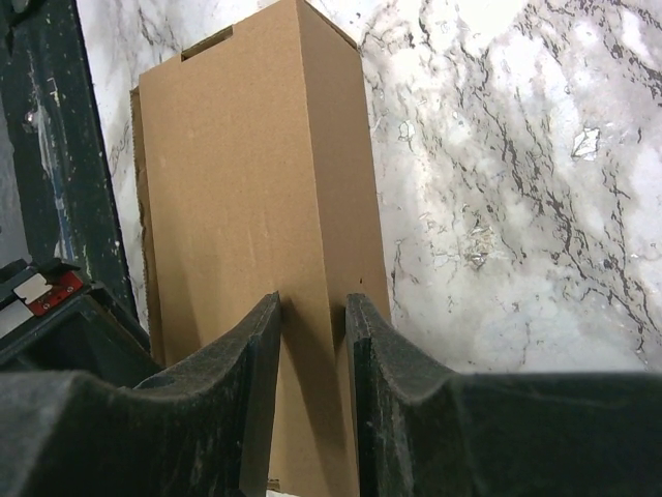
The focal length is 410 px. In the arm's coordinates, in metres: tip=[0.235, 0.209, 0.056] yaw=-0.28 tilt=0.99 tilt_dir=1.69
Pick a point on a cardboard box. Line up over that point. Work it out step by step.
Cardboard box: at (253, 154)
Going straight down, the gripper lands at: (314, 300)
Offset right in the image ≈ -0.022 m
Offset up in the image ≈ 0.055 m
Image right, in the arm's axes = (cos(yaw), sin(yaw)) = (cos(-0.28), sin(-0.28)) = (0.961, -0.276)
Image up, in the arm's axes = (-sin(yaw), cos(yaw)) = (0.276, 0.961)
Move = offset right × image right + offset up × image up = -0.022 × (0.961, -0.276) + 0.055 × (0.276, 0.961) = (-0.006, 0.059) m
Target = tip + move = (0.235, 0.209) + (-0.006, 0.059) = (0.229, 0.268) m
Distance to move = √((-0.006)² + 0.059²) = 0.059 m
Already lined up (within 0.02 m)? 0.059 ≥ 0.02, so no
